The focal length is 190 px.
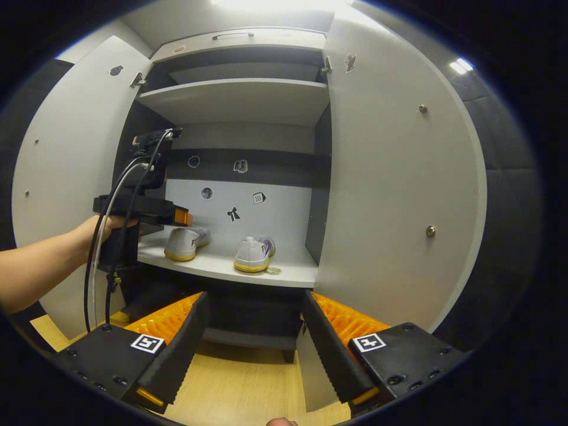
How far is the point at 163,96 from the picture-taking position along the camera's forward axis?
1.063 feet

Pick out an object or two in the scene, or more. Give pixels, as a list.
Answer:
- wooden floor (244, 390)

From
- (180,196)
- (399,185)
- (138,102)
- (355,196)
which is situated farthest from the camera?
(180,196)

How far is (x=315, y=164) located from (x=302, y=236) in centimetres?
25.8

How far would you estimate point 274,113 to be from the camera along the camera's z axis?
0.493 m

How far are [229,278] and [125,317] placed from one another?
38.0 centimetres

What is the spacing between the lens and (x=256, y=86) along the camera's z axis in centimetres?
34.0

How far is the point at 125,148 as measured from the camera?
315mm

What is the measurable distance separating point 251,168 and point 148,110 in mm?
390

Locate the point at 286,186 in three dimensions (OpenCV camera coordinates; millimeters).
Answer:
(9, -93, 585)

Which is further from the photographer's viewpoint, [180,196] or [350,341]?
[180,196]

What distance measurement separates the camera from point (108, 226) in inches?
6.83

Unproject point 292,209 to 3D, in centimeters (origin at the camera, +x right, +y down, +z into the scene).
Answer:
(2.7, -1.2, 59.3)

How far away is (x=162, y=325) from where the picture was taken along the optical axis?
0.246 ft

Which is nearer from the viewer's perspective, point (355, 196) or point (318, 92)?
point (355, 196)

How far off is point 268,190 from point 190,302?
49.4 centimetres

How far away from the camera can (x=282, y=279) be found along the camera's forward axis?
1.060 feet

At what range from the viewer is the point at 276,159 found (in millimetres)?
575
